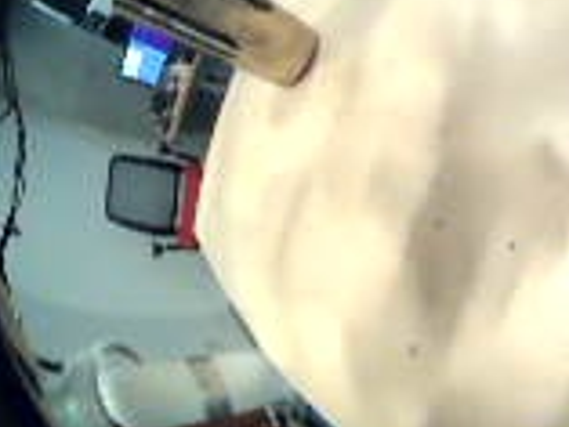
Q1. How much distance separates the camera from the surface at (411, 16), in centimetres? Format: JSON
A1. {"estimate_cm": 22.0}

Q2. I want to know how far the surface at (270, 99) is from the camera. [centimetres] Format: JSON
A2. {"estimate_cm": 46.4}

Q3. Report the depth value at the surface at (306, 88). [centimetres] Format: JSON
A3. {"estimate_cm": 36.9}

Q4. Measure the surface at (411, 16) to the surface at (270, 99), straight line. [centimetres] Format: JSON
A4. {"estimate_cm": 28.4}

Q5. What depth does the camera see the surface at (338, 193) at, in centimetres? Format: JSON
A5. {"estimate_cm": 28.7}

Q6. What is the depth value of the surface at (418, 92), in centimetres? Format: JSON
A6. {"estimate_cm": 20.6}

